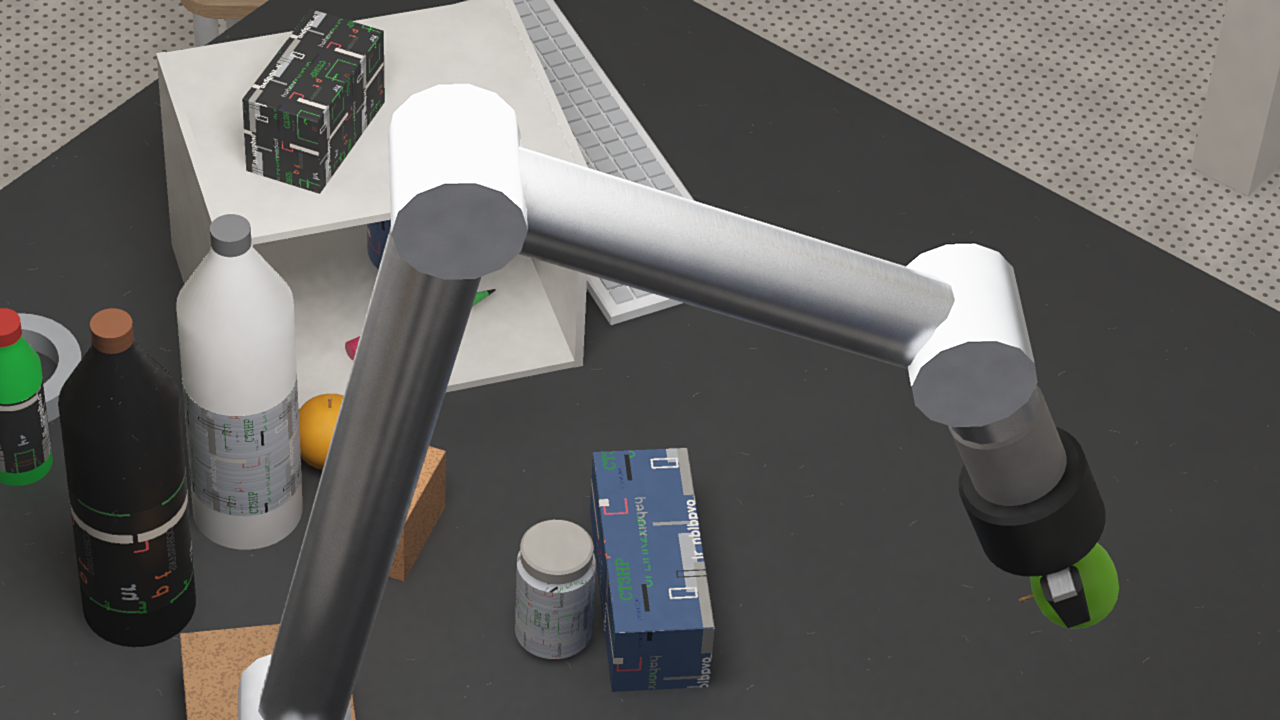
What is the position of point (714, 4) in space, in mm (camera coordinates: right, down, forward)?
(100, -478, 4378)

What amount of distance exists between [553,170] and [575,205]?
0.024 meters

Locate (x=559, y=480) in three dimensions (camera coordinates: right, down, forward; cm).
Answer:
(-6.6, 9.8, 266.0)

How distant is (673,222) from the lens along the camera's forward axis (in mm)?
1903

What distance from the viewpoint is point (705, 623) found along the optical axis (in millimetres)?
2466

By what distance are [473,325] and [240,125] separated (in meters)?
0.283

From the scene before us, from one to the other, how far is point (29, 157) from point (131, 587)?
1737 mm

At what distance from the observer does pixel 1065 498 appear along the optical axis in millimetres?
2075

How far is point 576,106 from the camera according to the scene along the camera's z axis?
2.962 m

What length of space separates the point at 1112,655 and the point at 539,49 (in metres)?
0.832

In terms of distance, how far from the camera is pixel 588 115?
9.678ft

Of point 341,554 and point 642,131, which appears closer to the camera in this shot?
point 341,554

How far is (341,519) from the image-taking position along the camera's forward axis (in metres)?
2.043

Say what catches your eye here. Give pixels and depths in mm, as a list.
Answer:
- box [651, 570]: 2501 mm
- bottle [127, 488]: 2388 mm

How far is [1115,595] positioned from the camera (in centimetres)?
216.9

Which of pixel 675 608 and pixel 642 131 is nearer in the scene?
pixel 675 608

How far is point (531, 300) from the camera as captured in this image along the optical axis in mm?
2793

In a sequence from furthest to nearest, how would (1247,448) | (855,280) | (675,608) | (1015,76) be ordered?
(1015,76)
(1247,448)
(675,608)
(855,280)
